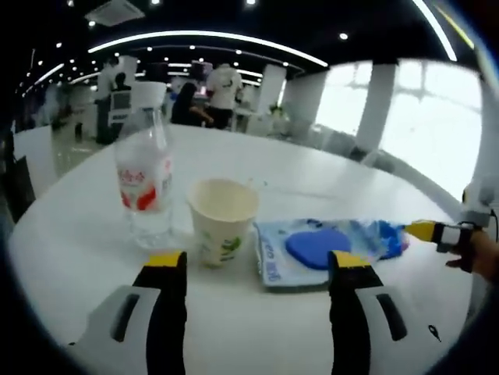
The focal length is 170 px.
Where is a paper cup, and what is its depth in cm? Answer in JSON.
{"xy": [222, 220], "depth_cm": 12.6}
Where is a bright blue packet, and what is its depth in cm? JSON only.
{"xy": [387, 236], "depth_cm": 24.8}
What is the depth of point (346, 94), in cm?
285.8
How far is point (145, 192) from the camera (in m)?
0.117
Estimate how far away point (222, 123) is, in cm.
234.2
